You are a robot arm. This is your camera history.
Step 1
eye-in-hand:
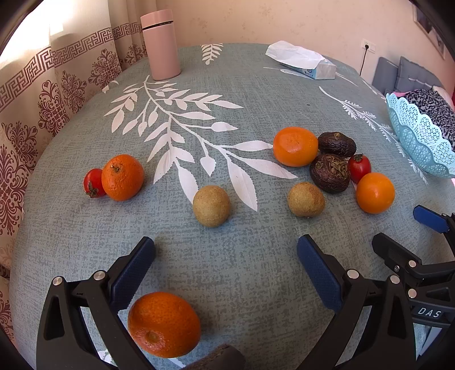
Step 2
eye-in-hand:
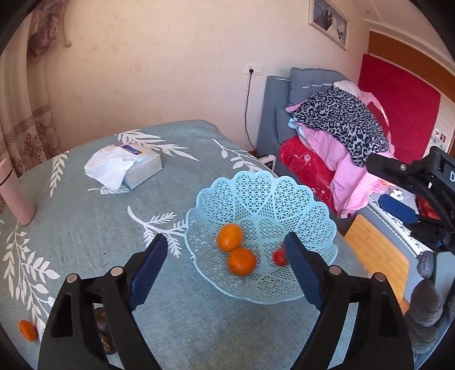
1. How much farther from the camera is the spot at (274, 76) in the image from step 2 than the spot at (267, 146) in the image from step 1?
1.138 m
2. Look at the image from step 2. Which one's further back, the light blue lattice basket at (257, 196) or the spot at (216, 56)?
the spot at (216, 56)
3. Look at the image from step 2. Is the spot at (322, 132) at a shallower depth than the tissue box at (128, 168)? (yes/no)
no
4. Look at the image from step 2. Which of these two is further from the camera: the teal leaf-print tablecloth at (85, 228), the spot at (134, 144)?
the spot at (134, 144)
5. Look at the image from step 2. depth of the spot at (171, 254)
approx. 0.239 m
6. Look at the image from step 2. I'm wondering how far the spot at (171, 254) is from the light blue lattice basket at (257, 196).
approx. 0.176 m
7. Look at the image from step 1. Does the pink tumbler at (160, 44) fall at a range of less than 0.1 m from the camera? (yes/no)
no
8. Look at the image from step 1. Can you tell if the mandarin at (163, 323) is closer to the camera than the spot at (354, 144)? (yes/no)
yes
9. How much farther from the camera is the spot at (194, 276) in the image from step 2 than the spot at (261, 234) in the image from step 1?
0.103 m
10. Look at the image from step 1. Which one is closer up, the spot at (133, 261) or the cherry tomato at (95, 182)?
the spot at (133, 261)
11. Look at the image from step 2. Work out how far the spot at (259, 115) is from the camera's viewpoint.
approx. 1.552 m
